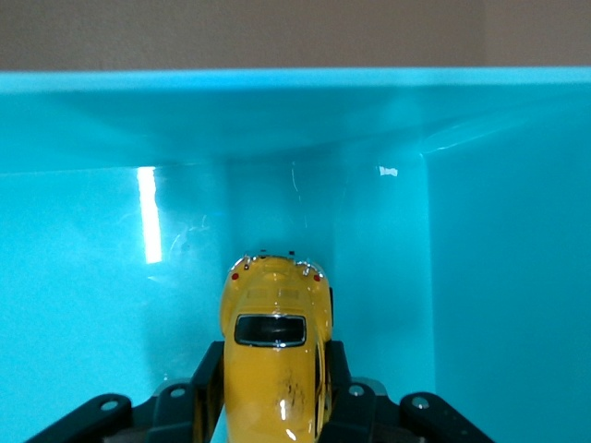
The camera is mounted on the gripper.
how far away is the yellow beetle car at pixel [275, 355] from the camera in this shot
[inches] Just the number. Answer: 4.9
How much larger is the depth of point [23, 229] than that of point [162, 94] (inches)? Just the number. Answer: 3.1
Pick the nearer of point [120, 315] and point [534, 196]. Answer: point [534, 196]
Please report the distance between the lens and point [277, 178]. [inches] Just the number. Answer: 7.0
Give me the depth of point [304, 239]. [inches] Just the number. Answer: 7.3
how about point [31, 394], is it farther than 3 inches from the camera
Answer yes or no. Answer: yes
